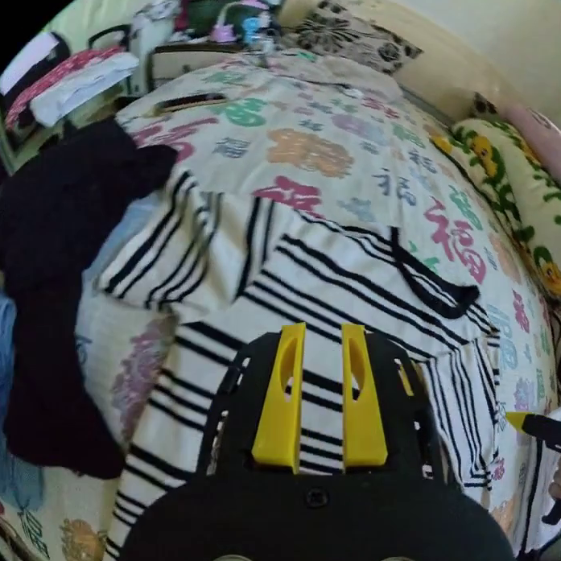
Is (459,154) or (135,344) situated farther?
(459,154)

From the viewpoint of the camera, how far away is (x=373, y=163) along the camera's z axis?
1.457 ft

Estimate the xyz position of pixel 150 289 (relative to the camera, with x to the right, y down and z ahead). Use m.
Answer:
(-0.145, 0.005, 0.233)

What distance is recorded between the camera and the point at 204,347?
0.21 m

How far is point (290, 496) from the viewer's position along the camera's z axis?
0.125ft

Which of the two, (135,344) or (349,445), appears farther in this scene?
(135,344)

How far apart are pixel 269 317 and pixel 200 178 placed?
24.2 cm

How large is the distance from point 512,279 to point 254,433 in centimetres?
75.5

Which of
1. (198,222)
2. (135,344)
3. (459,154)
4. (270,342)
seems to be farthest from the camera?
(459,154)

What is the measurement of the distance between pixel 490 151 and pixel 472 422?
96.6cm

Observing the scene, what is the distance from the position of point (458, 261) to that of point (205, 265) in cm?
44.3

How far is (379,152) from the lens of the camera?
484mm

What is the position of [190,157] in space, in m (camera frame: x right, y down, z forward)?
(-0.156, -0.208, 0.346)

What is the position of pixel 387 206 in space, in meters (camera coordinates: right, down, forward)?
(0.187, -0.141, 0.374)

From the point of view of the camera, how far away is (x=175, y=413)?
0.566 ft

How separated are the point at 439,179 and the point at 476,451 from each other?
673mm

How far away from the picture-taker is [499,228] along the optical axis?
54.6 centimetres

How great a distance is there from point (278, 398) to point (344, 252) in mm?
251

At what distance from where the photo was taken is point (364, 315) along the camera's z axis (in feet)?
0.85

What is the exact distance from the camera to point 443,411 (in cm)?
20.8

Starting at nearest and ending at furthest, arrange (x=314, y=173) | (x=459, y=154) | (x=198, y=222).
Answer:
(x=198, y=222) < (x=314, y=173) < (x=459, y=154)

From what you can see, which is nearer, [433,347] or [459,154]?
[433,347]

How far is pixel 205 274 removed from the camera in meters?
0.25
